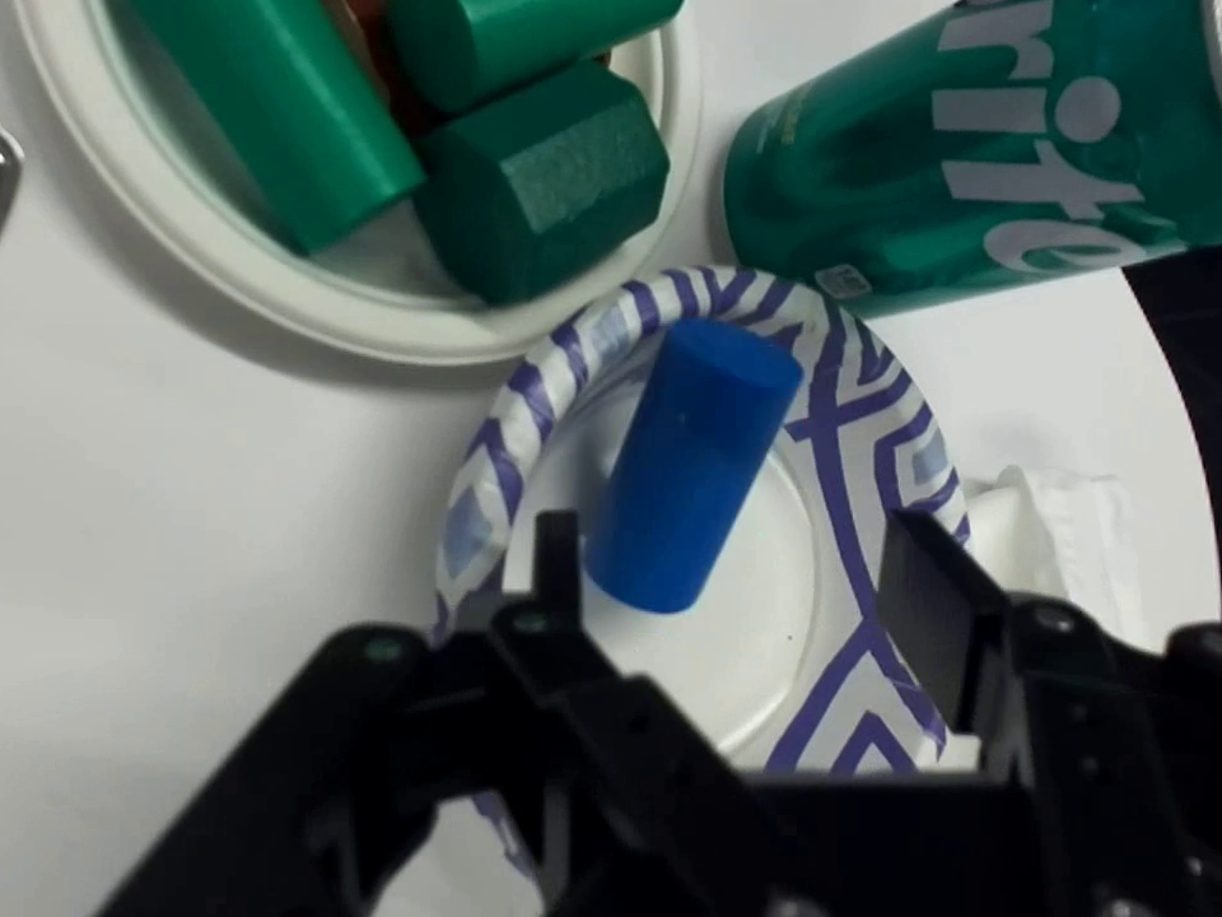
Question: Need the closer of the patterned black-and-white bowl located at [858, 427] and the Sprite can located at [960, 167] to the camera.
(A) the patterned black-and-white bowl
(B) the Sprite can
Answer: B

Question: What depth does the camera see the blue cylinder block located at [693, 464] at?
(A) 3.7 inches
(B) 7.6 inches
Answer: B

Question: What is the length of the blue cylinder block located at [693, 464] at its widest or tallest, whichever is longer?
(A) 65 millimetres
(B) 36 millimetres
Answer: A

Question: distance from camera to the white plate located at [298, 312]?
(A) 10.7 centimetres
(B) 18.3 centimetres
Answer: B

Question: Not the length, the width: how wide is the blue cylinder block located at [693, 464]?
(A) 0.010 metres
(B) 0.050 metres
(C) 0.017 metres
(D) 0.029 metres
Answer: D

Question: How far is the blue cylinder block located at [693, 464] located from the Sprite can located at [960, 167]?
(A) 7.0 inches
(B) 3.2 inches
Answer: B

